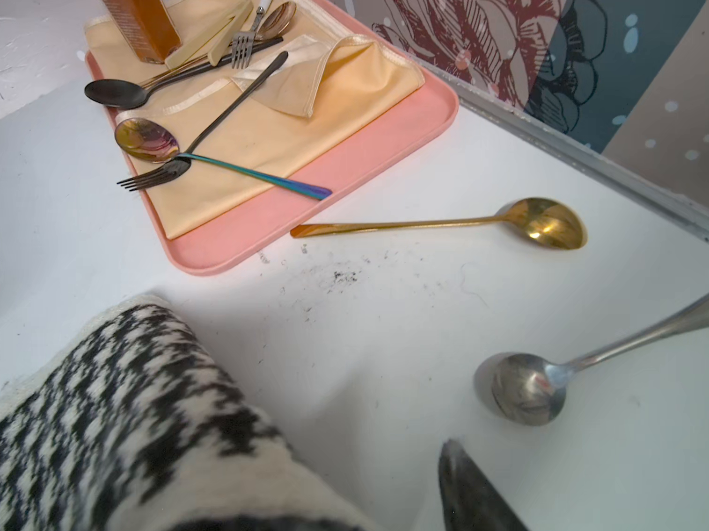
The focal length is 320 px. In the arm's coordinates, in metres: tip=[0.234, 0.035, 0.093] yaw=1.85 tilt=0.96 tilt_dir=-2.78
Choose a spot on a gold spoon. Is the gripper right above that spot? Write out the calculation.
Gold spoon: pixel (537, 223)
Going straight down, the gripper lands at: (364, 459)
Gap right in the picture ≈ 0.122 m
Gap up in the picture ≈ 0.134 m
Picture right, in the arm's axes = (cos(yaw), sin(yaw)) = (cos(1.85), sin(1.85)) = (-0.276, 0.961)
Picture up, in the arm's axes = (-sin(yaw), cos(yaw)) = (-0.961, -0.276)
Move = gap right × picture right + gap up × picture up = 0.122 × (-0.276, 0.961) + 0.134 × (-0.961, -0.276) = (-0.162, 0.080) m
Goal = tip + move = (0.234, 0.035) + (-0.162, 0.080) = (0.072, 0.115) m
Length of the move = √((-0.162)² + 0.080²) = 0.181 m
Lined up (within 0.02 m)? 0.181 ≥ 0.02, so no
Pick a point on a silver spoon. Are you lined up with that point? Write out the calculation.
Silver spoon: pixel (523, 389)
Going straight down, the gripper lands at: (364, 459)
Gap right in the picture ≈ 0.086 m
Gap up in the picture ≈ 0.032 m
Picture right, in the arm's axes = (cos(yaw), sin(yaw)) = (cos(1.85), sin(1.85)) = (-0.276, 0.961)
Picture up, in the arm's axes = (-sin(yaw), cos(yaw)) = (-0.961, -0.276)
Move = gap right × picture right + gap up × picture up = 0.086 × (-0.276, 0.961) + 0.032 × (-0.961, -0.276) = (-0.054, 0.074) m
Goal = tip + move = (0.234, 0.035) + (-0.054, 0.074) = (0.180, 0.109) m
Length of the move = √((-0.054)² + 0.074²) = 0.092 m
Lined up (within 0.02 m)? 0.092 ≥ 0.02, so no
